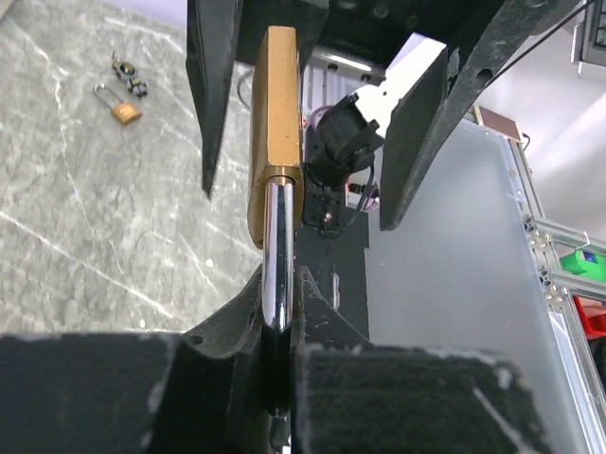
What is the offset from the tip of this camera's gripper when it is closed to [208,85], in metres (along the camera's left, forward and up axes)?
(0.030, -0.008, 0.073)

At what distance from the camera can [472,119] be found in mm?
879

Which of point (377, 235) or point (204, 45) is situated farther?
point (377, 235)

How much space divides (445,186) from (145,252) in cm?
55.3

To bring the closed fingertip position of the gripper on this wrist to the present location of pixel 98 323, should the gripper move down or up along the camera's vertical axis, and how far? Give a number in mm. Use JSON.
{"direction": "down", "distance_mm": 84}

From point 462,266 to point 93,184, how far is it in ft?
1.903

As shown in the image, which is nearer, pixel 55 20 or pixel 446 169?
pixel 55 20

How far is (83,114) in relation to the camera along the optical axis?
1.643ft

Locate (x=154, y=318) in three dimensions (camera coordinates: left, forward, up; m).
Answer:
(0.167, 0.419, -0.101)

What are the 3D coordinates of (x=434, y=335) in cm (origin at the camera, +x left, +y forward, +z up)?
(-19.7, 54.9, -15.8)

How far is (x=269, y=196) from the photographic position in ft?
0.321

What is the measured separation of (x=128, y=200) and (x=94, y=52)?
26.2 cm

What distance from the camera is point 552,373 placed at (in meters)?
0.607

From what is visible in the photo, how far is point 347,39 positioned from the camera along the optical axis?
19.3 cm

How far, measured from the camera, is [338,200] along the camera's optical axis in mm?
585

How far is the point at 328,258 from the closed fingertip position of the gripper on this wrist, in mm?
393

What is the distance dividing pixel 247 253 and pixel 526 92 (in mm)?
826

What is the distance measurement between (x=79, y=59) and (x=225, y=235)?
34.4 cm

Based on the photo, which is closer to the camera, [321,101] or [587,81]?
[321,101]

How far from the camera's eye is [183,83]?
59.2cm

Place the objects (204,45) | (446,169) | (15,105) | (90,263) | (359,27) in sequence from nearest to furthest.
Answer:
(204,45), (359,27), (90,263), (15,105), (446,169)

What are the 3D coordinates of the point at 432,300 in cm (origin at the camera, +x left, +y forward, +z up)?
(-20.4, 57.9, -11.1)

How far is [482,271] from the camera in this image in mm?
652

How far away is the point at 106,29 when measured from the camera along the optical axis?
1.915 feet

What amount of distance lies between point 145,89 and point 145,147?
102 millimetres

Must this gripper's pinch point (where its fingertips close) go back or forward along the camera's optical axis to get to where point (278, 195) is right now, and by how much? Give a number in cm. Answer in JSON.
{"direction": "back", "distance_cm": 5.2}

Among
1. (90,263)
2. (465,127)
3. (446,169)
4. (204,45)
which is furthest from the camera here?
(465,127)
